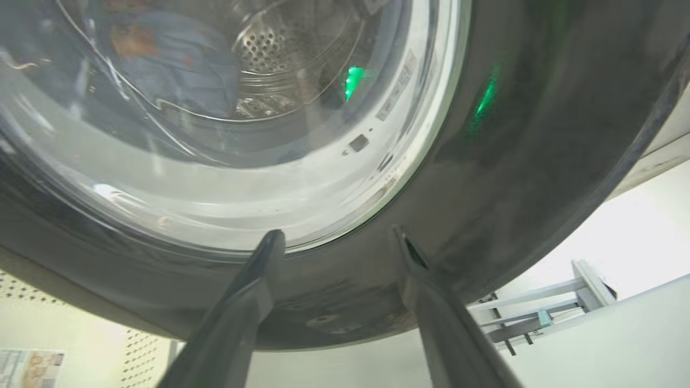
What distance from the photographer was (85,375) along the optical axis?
0.337m

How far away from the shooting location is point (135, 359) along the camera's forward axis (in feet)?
1.195

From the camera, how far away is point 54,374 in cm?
31.5
